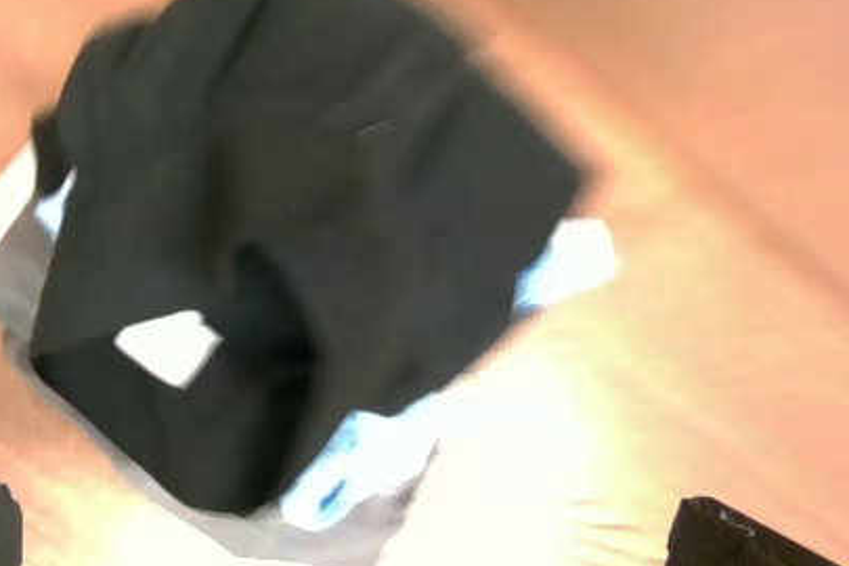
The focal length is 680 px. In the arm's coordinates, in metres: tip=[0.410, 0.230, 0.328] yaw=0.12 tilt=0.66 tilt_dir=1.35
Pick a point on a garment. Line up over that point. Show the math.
Garment: at (325, 193)
Spot straight below the gripper: (229, 436)
Error right in the picture ≈ 0.027 m
Error up in the picture ≈ 0.087 m
Picture right, in the arm's axes = (cos(yaw), sin(yaw)) = (cos(0.12), sin(0.12)) = (0.993, 0.120)
Picture up, in the arm's axes = (-sin(yaw), cos(yaw)) = (-0.120, 0.993)
Move = error right × picture right + error up × picture up = 0.027 × (0.993, 0.120) + 0.087 × (-0.120, 0.993) = (0.016, 0.090) m
New position = tip + move = (0.410, 0.230) + (0.016, 0.090) = (0.426, 0.320) m
Distance to move = √(0.016² + 0.090²) = 0.091 m
Lined up already (within 0.02 m)? 0.091 ≥ 0.02, so no
